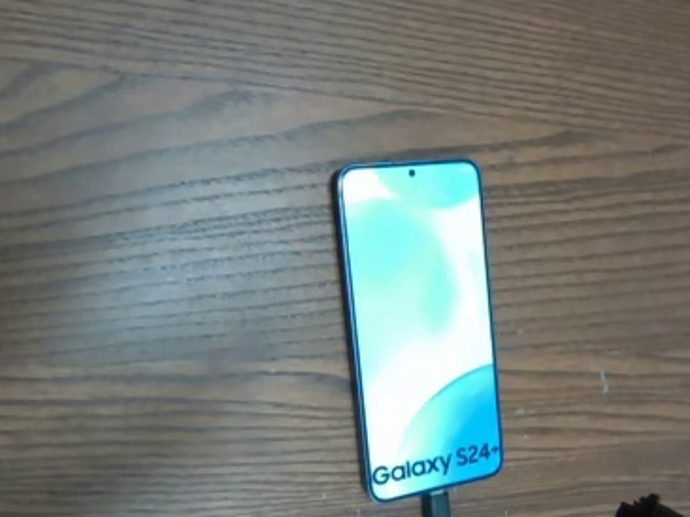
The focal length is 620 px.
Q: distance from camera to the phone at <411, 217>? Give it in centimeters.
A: 28.2
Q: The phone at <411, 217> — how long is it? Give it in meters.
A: 0.155
